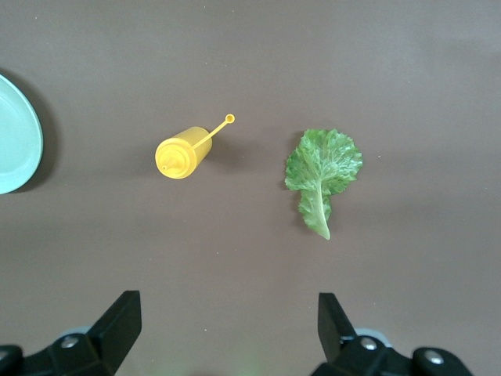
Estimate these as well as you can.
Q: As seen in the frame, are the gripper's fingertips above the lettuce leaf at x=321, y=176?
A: no
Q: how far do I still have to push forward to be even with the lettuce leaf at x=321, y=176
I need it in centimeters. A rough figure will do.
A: about 31 cm
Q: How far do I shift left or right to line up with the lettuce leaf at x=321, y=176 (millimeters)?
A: right by 120 mm
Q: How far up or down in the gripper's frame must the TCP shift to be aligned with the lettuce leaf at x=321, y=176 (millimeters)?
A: up by 44 mm
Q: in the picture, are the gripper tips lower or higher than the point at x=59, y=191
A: lower
